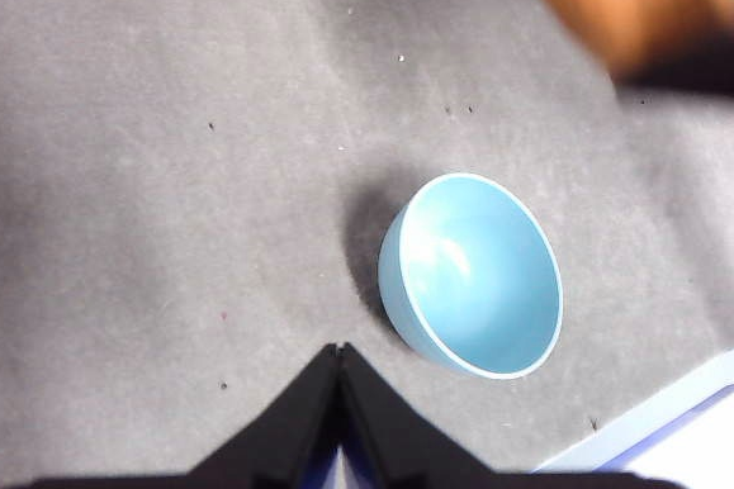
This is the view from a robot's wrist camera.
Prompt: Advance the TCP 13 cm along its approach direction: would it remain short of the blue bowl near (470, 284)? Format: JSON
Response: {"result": true}

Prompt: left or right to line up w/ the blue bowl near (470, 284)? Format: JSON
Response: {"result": "right"}

